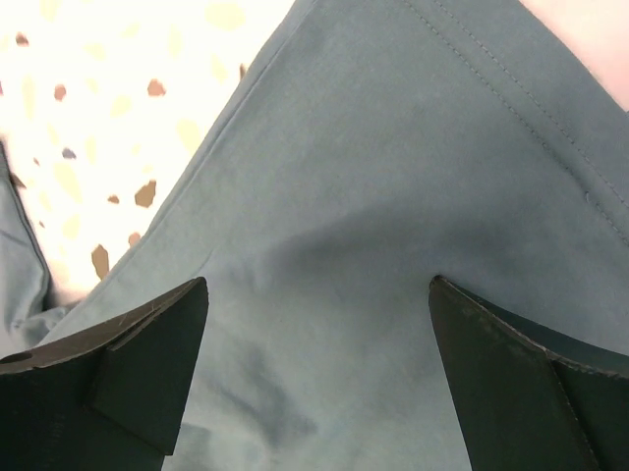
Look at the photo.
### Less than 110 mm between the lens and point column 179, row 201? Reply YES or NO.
NO.

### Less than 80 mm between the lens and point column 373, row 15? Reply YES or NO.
NO.

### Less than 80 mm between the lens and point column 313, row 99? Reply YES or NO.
NO.

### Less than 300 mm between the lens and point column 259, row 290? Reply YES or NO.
YES.

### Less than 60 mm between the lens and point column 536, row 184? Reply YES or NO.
NO.

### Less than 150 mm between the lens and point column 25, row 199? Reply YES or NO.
NO.

